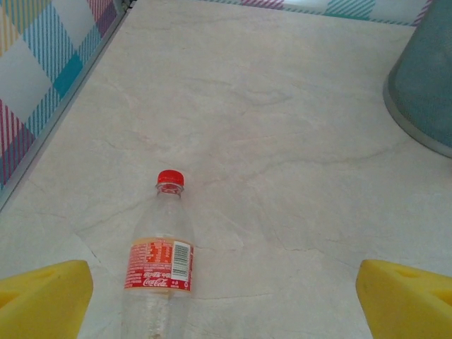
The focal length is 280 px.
I want to know how far the small red-capped bottle located at (x=159, y=284) is from the camera.
(A) 23.4 cm (B) 36.1 cm
(A)
In the real world, how wide is the red label located at (x=160, y=261)?
(A) 5.7 cm (B) 3.2 cm
(A)
How far from the camera would you say the red label located at (x=160, y=261) is?
(A) 68.9 cm (B) 116.3 cm (C) 24.2 cm (D) 40.8 cm
(C)
